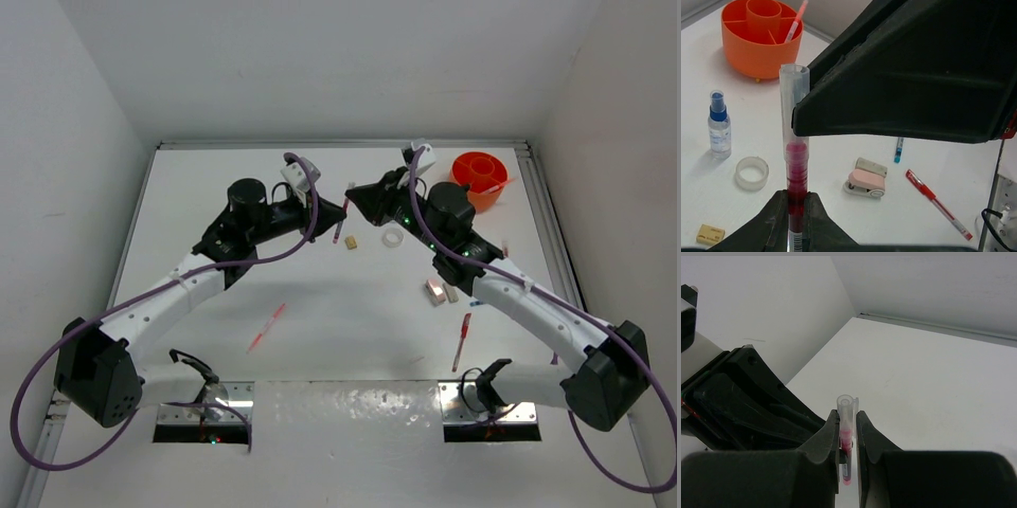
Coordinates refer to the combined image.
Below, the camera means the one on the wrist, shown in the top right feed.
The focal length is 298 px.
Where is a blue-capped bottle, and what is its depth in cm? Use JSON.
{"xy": [719, 127], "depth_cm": 41.1}
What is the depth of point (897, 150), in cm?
54.6
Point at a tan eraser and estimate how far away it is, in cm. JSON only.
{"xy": [710, 233], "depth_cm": 39.5}
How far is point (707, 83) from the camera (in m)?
0.554
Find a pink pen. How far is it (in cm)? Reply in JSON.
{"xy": [796, 19], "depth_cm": 54.8}
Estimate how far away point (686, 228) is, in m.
0.403
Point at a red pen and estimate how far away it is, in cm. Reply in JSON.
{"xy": [938, 203], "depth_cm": 50.2}
